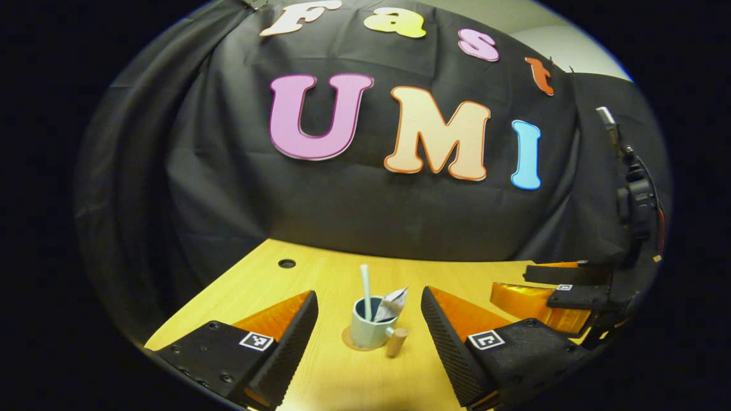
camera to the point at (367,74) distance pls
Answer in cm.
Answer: 51.8 centimeters.
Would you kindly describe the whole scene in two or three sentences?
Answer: Two dark gripper fingers with orange parts and square black-and-white markers reach over a light wooden table. Between them stands a pale blue-grey cup with a pale stick and a silvery-white item in it. Behind the table hangs a black cloth with large colourful letters reading "Fast UMI", and more orange and black equipment is visible on the right.
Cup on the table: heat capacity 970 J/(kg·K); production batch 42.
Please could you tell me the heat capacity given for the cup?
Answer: 970 J/(kg·K)
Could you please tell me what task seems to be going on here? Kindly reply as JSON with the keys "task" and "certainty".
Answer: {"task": "handling a cup, or the items standing in it, on a table with a gripper", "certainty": "low"}
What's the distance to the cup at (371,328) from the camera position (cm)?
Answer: 25.3 centimeters.
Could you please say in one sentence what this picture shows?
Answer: A fisheye view from a gripper shows a small cup holding a couple of items on a wooden table, with colourful letters on a dark cloth behind it.
